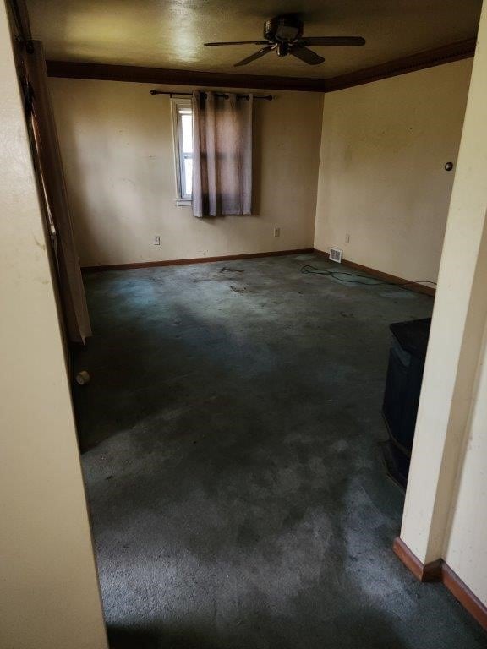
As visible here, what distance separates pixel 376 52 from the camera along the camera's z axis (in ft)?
13.6

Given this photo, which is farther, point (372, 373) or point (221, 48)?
point (221, 48)

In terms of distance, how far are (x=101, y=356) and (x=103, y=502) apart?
1.51m

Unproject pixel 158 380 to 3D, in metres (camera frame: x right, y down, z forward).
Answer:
(-0.58, 0.38, 2.76)

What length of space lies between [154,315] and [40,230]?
3322 millimetres

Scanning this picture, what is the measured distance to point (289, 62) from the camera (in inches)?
179

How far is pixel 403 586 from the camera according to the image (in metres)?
1.39

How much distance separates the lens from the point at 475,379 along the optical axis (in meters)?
1.20

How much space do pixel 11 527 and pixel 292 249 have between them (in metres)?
5.96

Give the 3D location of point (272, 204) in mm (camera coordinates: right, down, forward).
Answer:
(433, -1789, 6004)

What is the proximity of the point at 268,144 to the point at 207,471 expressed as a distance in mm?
4986

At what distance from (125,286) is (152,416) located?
8.98 ft

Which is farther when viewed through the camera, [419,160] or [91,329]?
[419,160]

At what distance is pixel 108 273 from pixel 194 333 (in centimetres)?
237

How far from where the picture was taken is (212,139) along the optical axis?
5215mm

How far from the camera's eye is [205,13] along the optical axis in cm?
299

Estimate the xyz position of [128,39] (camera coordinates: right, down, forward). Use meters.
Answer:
(-1.04, -2.58, 3.66)

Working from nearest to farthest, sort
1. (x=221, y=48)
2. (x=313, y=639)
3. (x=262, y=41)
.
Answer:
(x=313, y=639)
(x=262, y=41)
(x=221, y=48)

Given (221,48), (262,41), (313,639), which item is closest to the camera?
(313,639)

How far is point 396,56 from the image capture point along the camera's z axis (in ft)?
14.0

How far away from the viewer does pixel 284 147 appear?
19.1 feet

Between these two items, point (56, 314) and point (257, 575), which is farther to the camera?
point (257, 575)

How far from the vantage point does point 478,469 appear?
123 centimetres
